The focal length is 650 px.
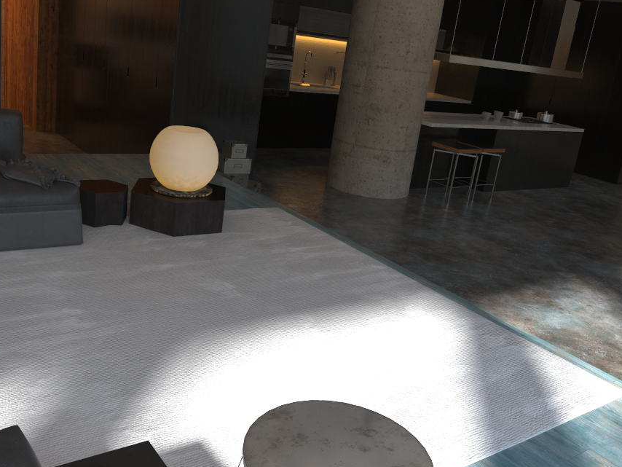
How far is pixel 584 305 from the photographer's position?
211 inches

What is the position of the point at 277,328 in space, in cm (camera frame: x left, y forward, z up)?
(16, 314, -46)

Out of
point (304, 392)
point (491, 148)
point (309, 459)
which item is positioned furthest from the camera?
point (491, 148)

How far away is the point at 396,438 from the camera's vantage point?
63.4 inches

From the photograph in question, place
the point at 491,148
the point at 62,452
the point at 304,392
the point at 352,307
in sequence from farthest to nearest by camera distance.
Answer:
the point at 491,148
the point at 352,307
the point at 304,392
the point at 62,452

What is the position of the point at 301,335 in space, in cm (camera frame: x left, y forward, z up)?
(4, 310, -49)

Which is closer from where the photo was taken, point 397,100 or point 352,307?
point 352,307

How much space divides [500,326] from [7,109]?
10.5 ft

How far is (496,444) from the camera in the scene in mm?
2486

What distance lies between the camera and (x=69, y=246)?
3774 mm

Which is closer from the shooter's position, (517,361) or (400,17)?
(517,361)

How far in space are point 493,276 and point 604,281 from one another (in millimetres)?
1156

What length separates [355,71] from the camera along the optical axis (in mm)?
7633

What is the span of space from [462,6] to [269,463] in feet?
37.6

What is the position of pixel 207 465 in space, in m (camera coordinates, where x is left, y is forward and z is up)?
(0.34, 2.14, -0.76)

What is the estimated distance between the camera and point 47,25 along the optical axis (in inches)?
336

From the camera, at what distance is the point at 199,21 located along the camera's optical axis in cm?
594

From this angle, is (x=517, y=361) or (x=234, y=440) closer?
(x=234, y=440)

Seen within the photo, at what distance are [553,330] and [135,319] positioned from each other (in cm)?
316

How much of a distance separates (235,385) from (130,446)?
3.45 ft

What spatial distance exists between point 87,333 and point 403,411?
1.40 meters

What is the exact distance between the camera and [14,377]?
245 cm

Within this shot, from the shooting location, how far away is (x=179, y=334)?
2958 mm
